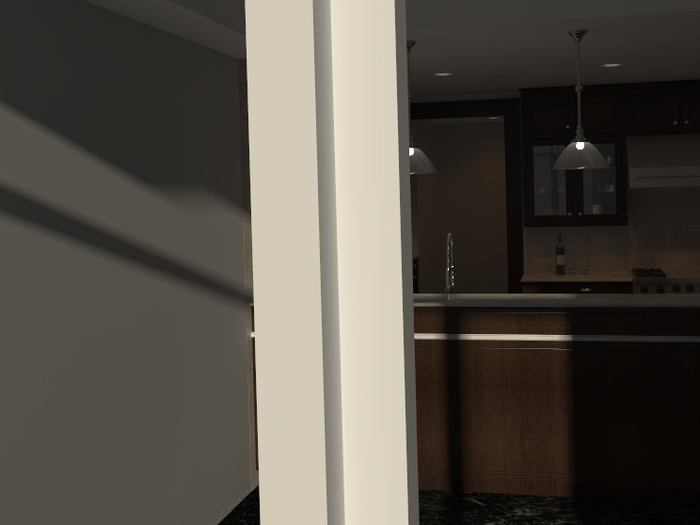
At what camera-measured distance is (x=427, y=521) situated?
14.4ft

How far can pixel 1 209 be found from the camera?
9.18ft

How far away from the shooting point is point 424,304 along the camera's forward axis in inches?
183

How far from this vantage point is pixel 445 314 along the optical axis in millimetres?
4637

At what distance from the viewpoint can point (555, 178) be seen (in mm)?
7313

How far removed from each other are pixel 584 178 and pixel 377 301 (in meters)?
6.81

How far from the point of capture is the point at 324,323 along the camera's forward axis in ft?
2.51

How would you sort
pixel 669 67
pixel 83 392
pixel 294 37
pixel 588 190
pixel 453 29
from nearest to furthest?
1. pixel 294 37
2. pixel 83 392
3. pixel 453 29
4. pixel 669 67
5. pixel 588 190

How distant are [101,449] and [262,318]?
9.41 feet

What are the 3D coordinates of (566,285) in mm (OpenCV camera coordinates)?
(1862, 199, 7076)

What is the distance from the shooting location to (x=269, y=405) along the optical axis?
2.54 feet

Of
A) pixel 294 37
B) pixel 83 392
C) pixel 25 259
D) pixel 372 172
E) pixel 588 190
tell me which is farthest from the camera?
pixel 588 190

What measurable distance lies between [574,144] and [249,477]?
8.71ft

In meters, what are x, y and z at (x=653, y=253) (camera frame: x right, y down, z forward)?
(2.76, -0.08, 7.44)

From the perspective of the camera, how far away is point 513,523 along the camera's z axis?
431 cm

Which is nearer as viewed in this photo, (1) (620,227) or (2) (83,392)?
(2) (83,392)

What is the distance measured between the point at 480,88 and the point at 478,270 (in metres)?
4.47

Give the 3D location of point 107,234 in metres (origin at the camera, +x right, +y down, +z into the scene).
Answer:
(-0.98, -0.12, 3.42)

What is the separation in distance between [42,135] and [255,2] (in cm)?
248

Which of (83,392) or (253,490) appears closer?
(83,392)

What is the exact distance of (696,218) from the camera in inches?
288

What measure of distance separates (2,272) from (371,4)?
7.73ft
